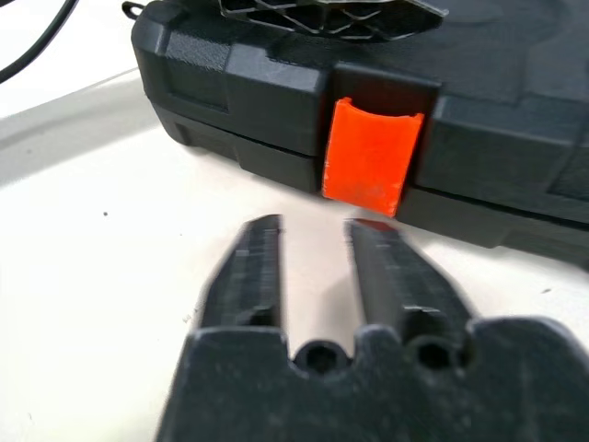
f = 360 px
**Question:** Can you tell how far the spot at pixel (x=262, y=238) is from the camera, in cm? No need to be exact.
**Answer:** around 9 cm

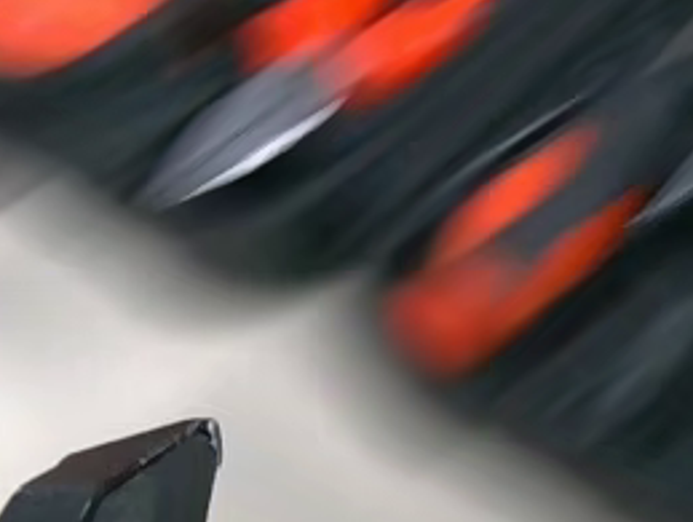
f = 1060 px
**Question:** Can you tell how far the spot at pixel (x=317, y=121) is from the camera, in cm? No need to be exact.
**Answer:** around 21 cm

